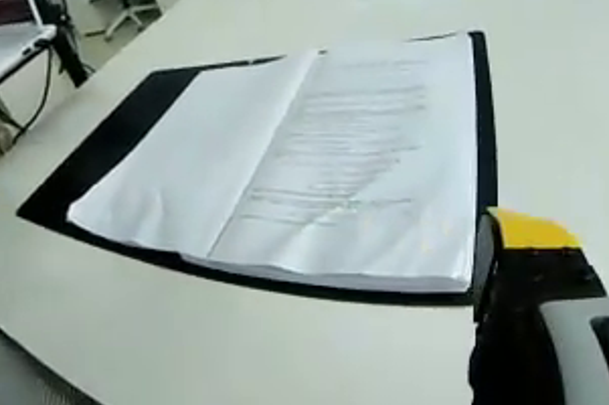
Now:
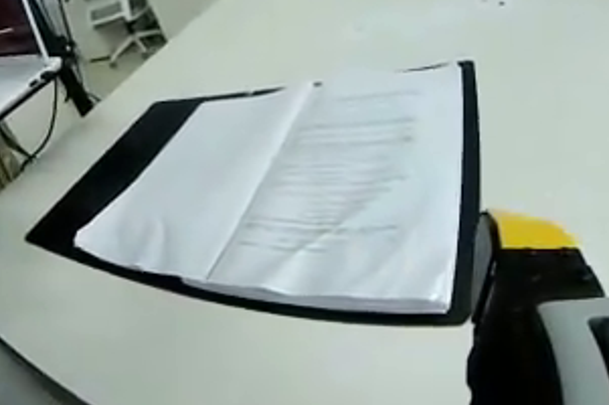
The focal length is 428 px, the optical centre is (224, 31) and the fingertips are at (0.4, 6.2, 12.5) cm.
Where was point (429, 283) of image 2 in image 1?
[450, 260]
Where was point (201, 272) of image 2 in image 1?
[202, 248]
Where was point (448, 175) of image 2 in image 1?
[463, 146]
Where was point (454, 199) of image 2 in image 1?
[470, 171]
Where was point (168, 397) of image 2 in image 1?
[167, 382]
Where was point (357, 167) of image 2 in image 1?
[366, 136]
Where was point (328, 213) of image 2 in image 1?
[339, 185]
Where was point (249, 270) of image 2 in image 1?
[255, 246]
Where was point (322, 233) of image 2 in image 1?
[333, 206]
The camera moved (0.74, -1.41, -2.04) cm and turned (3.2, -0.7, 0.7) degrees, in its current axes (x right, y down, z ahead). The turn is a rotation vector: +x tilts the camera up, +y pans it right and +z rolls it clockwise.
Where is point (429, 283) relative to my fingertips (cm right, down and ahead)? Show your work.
In image 1: (450, 260)
Lens distortion: significant, but it mostly cancels in the depth
Without the rotation = (450, 260) rotated by (-3.2, 0.7, -0.7) degrees = (467, 290)
Parallax in x = 467 - 429 = 38 px
Pixels from centre = 467 - 224 = 243 px
Depth = (focal length * move right - pixels from centre * move ahead) / parallax = (428 * 0.74 - 243 * (-2.04)) / 38 = (316.72 - (-495.72)) / 38 = 812.44 / 38 = 21.4 cm
Right of the camera ≈ 13.0 cm
Down from the camera ≈ 16.0 cm
From the fingertips = (right, down, depth) - fingertips = (13.0, 16.0, 21.4) - (0.4, 6.2, 12.5) = (12.6, 9.8, 8.9) cm
If I closed now, would that point be between the fingertips? no
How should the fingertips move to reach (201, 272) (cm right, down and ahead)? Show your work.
In image 1: (202, 248)
Lens distortion: too large to triangulate
Depth by eye ≈ 30.8 cm
Right of the camera ≈ -1.9 cm
Down from the camera ≈ 19.5 cm
From the fingertips = (right, down, depth) - fingertips = (-1.9, 19.5, 30.8) - (0.4, 6.2, 12.5) = (-2.3, 13.3, 18.3) cm
If I closed now, would that point be between the fingertips? no
